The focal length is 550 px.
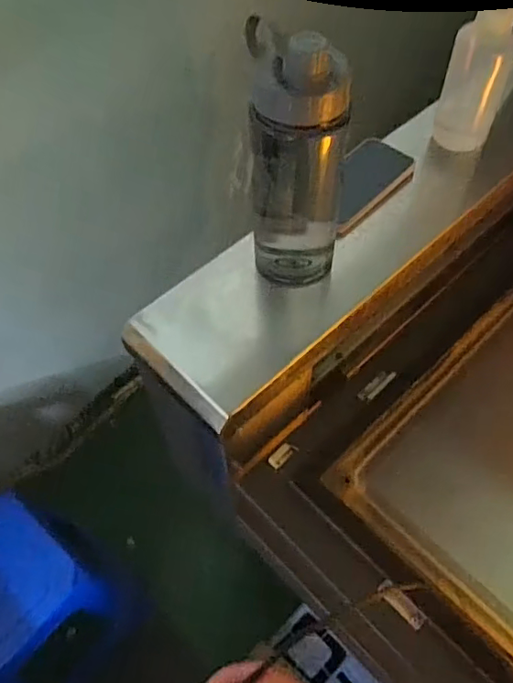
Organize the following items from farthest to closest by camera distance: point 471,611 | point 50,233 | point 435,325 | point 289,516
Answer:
point 50,233 > point 435,325 > point 289,516 > point 471,611

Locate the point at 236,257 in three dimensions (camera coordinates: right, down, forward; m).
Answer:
(-0.023, -0.097, 0.634)

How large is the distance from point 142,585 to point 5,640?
2.080 ft

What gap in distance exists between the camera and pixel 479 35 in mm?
633

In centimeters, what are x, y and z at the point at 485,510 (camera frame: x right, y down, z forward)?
(39.1, 28.8, 93.1)

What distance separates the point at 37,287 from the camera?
1.357 meters

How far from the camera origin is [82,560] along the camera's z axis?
154.9 cm

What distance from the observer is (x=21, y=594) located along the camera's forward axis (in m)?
0.986

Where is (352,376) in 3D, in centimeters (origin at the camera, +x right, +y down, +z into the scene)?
(12.5, 4.6, 71.4)

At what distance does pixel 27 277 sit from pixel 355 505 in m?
1.062

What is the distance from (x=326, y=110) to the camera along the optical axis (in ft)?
1.459

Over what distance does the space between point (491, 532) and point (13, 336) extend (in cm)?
114.8

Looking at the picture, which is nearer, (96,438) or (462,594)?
(462,594)

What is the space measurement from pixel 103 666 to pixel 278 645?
629 mm

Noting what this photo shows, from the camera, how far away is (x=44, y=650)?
1.473m

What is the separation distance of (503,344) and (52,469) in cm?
122.8

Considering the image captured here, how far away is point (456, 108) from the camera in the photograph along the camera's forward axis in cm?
68.8

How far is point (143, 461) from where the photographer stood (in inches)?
62.54

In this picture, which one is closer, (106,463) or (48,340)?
(48,340)

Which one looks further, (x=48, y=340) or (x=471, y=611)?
(x=48, y=340)

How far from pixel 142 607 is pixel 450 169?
4.565ft

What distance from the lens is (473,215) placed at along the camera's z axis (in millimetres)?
690

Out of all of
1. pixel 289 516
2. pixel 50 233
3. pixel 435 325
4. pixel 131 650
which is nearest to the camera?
pixel 289 516
